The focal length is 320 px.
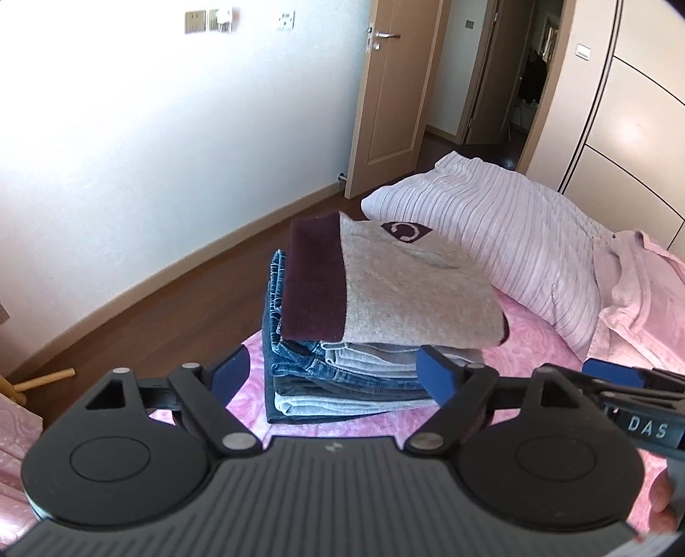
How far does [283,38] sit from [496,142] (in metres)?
3.398

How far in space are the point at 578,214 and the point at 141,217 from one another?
163.4 cm

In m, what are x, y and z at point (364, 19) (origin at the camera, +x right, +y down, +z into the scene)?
(0.168, -1.327, 1.282)

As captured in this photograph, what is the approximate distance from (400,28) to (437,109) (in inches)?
68.46

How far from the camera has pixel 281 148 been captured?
1481 mm

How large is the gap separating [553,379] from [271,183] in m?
1.614

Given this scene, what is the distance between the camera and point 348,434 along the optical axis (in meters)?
0.476

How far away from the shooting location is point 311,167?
1.740 m

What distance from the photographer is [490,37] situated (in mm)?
2144

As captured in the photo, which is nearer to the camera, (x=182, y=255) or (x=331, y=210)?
(x=182, y=255)

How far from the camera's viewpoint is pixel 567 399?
67mm

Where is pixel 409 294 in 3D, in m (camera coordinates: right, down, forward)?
(0.089, 0.025, 0.364)

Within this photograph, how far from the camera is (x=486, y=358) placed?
0.603m

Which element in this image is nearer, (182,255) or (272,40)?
(272,40)

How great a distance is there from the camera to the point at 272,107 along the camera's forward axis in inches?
50.66

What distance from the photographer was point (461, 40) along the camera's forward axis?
229.4cm

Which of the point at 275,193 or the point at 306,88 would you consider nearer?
the point at 306,88

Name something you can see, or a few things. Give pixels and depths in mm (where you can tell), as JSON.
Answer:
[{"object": "wooden door", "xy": [394, 94], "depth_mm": 1738}, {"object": "crumpled pink garment", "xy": [642, 291]}, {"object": "pink bed sheet", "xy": [535, 364]}, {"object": "grey sweater", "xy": [411, 287], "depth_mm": 373}, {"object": "striped lilac pillow", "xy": [505, 240], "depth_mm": 659}]
